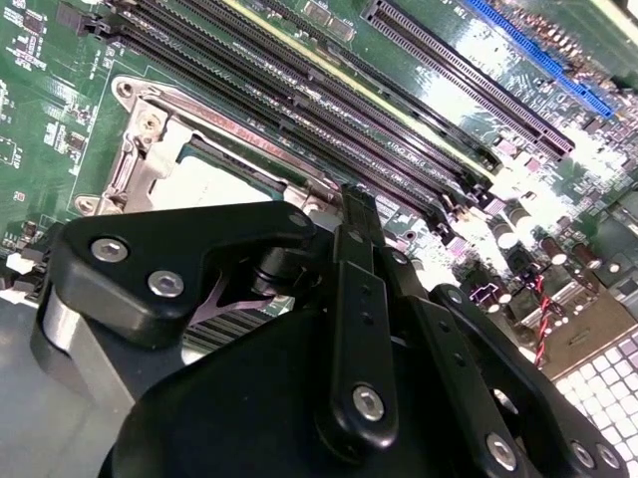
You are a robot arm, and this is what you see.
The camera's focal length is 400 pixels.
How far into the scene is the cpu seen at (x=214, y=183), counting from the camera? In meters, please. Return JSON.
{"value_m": 0.152}
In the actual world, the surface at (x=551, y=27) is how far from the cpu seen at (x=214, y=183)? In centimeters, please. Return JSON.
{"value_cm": 11.6}
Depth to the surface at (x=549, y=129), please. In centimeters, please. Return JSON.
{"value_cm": 13.7}
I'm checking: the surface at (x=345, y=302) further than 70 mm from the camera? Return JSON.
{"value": true}
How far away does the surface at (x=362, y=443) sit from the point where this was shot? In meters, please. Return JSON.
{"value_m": 0.060}
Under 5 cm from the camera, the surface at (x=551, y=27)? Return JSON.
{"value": false}
